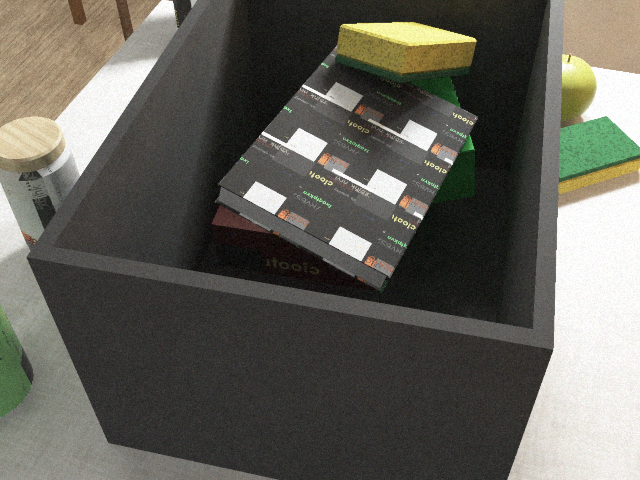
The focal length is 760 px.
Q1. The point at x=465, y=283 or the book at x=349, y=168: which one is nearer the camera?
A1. The book at x=349, y=168.

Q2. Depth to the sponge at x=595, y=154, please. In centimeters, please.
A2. 79.7 centimeters.

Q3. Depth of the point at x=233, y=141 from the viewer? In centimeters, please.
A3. 76.9 centimeters.

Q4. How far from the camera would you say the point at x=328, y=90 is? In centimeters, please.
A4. 60.5 centimeters.

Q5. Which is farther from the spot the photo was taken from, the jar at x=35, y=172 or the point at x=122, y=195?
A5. The jar at x=35, y=172.

